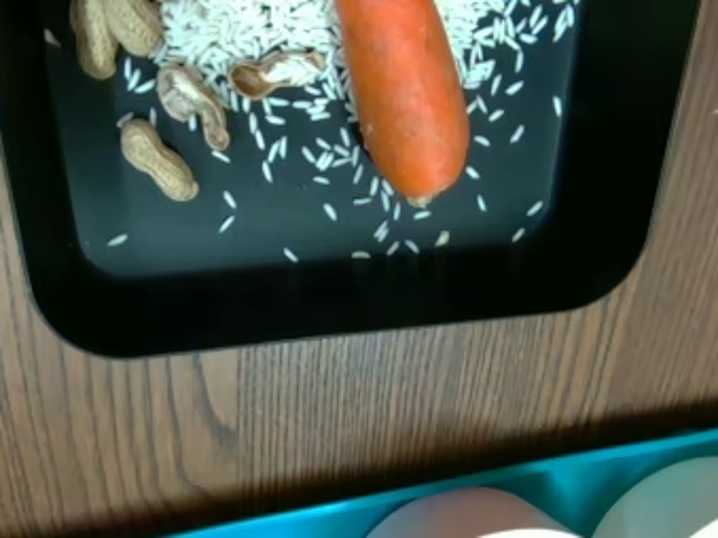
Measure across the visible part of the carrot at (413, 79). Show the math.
Actual span ≈ 2.9 cm
Edge pixels: (355, 92), (457, 71)
Span in pixels = sqrt((457 - 355)^2 + (92 - 71)^2) = 104 px
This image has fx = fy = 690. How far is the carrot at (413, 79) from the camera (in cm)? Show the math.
Depth = focal length * actual span / span in pixels = 690 * 2.9 / 104 = 19.2 cm
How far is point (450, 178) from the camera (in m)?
0.206
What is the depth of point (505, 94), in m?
0.223
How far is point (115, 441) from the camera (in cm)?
25.6
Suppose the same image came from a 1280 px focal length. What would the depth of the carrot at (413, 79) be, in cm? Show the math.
Depth = focal length * actual span / span in pixels = 1280 * 2.9 / 104 = 35.7 cm
